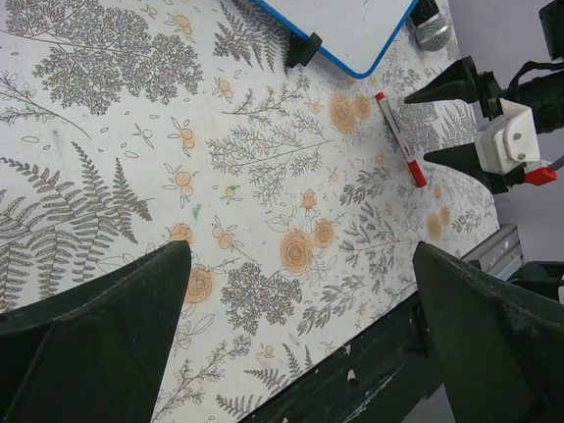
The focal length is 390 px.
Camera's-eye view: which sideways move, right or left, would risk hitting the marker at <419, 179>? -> right
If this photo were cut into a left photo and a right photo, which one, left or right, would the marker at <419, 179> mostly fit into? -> right
